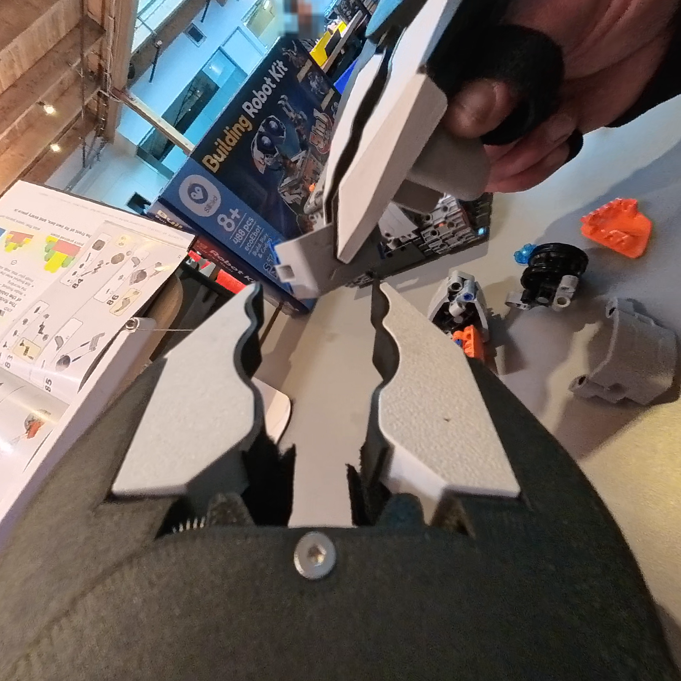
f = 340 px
- I'm checking: the black wheel assembly near (549, 274) further than 50 cm from the camera?
- no
- Compare the depth of the kit box near (247, 178) and the small grey-and-orange subassembly near (461, 309). Which is farther?
- the kit box
- depth from camera for the instruction booklet near (23, 309)
Measure in cm.
- ~33.5 cm
- Depth reading at point (228, 199) in cm?
- ~37.7 cm
- Is the gap between the camera and the grey curved shell near (632, 357) smaller than 9 cm?
- no
- Could you check which is nearer to the camera, point (584, 516) or point (31, 341)?
- point (584, 516)
- I need to know which of point (626, 453) and point (91, 254) is farther from the camera.
- point (91, 254)
